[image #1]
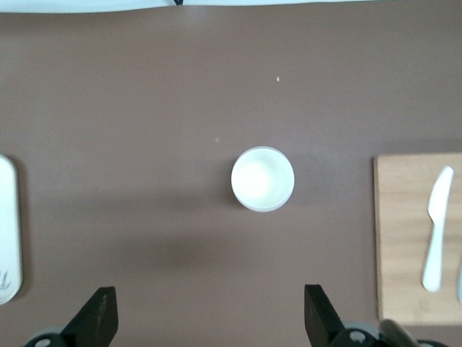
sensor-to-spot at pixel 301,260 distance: 0.46 m.
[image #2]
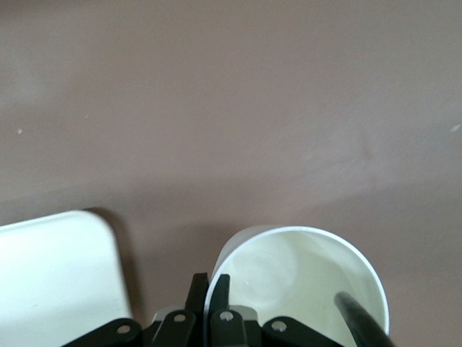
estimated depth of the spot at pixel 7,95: 0.29 m.
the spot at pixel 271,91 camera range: 0.28 m.
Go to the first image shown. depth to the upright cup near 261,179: 0.46 m.
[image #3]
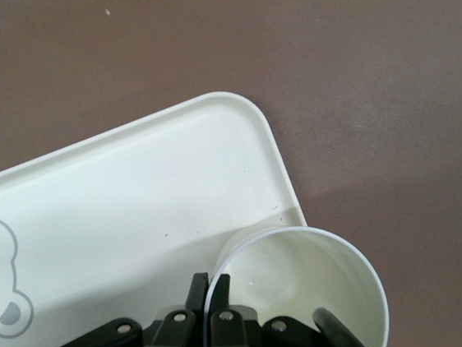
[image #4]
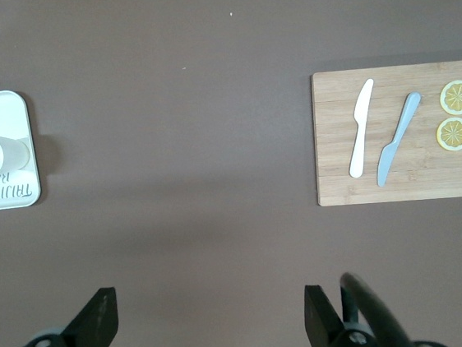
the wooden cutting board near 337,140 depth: 0.57 m.
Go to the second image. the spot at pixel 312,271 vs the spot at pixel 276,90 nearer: The spot at pixel 312,271.
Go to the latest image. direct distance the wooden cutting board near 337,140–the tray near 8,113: 0.61 m.
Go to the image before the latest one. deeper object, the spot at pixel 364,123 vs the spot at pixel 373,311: The spot at pixel 364,123.
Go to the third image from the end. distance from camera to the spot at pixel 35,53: 0.29 m.
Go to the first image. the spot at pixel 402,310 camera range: 0.44 m.
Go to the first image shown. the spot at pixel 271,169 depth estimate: 0.45 m.
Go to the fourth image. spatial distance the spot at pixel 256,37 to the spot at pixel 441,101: 0.34 m.
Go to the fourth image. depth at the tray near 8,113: 0.59 m.
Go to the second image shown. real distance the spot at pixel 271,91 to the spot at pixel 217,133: 0.06 m.
